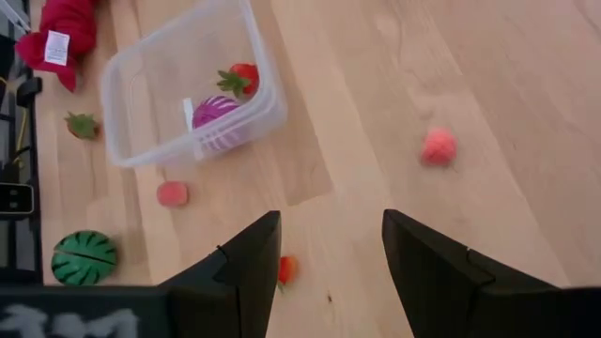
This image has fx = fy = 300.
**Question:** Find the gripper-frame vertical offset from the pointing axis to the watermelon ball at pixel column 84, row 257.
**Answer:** down 5.8 inches

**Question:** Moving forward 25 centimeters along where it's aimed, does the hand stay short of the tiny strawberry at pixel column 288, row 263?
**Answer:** no

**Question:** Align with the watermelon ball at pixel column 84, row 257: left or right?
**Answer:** left

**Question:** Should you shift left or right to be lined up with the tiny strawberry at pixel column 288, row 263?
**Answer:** left

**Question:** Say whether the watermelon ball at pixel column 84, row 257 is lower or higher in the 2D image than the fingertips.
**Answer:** lower

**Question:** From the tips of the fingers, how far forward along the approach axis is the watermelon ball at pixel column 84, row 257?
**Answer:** 6.9 inches

